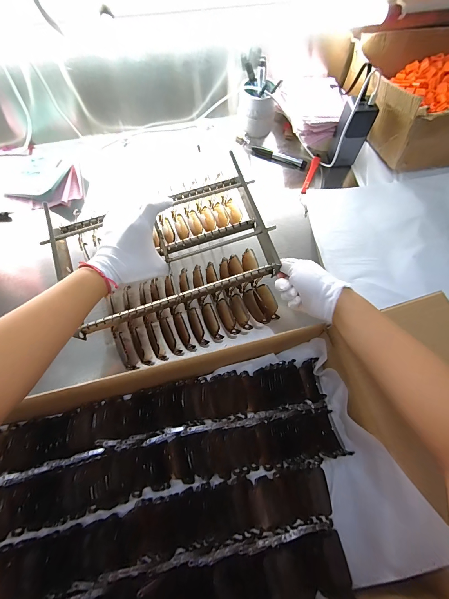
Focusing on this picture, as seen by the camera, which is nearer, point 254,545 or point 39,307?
point 39,307

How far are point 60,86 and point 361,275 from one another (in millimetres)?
800

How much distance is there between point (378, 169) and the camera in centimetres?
63.5

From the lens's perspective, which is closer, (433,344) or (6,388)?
(6,388)

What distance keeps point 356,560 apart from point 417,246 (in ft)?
1.716

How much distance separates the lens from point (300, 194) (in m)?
0.615

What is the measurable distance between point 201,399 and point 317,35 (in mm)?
913

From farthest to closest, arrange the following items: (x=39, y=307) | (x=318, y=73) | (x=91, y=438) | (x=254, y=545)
1. (x=318, y=73)
2. (x=91, y=438)
3. (x=254, y=545)
4. (x=39, y=307)

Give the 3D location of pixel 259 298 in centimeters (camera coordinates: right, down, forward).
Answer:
(5.8, -0.1, 45.9)

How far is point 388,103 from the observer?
0.555 m

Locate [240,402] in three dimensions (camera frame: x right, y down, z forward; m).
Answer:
(0.026, 0.166, 0.444)

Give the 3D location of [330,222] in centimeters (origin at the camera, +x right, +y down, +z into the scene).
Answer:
(22.3, -16.3, 58.3)

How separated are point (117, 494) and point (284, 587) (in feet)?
0.811

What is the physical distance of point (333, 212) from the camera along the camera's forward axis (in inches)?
23.34

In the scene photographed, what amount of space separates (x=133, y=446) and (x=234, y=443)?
153 mm

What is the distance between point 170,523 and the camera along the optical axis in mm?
385

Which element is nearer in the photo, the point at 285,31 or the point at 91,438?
the point at 91,438

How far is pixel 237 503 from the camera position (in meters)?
0.387

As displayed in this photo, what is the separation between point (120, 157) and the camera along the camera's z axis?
25.68 inches

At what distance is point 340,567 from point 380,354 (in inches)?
11.04

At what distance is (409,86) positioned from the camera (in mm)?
681

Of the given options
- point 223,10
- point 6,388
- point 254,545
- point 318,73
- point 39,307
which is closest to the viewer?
point 6,388

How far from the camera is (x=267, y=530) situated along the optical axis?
37.7cm
